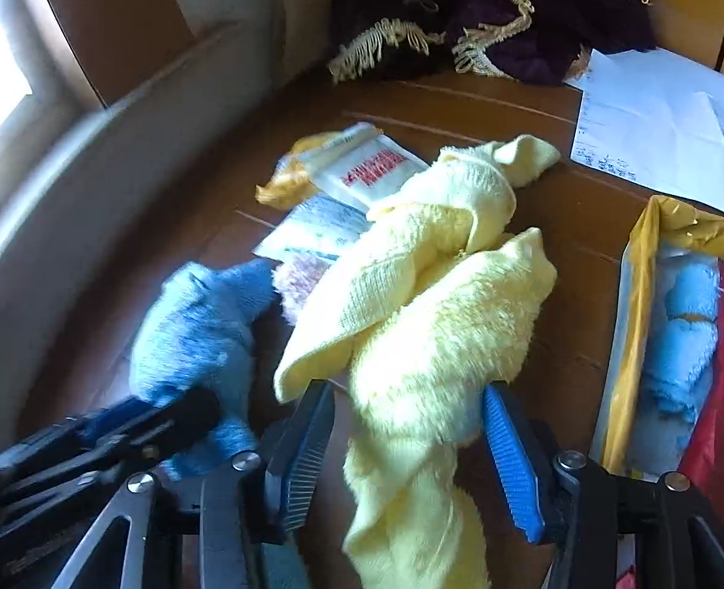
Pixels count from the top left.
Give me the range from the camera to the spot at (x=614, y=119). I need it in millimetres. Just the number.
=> 229
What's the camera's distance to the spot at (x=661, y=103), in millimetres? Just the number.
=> 232
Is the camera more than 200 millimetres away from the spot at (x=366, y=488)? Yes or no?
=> No.
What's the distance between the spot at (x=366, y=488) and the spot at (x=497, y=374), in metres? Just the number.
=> 0.05
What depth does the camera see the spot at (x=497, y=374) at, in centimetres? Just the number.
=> 11
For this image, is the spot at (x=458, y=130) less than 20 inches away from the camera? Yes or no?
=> Yes.
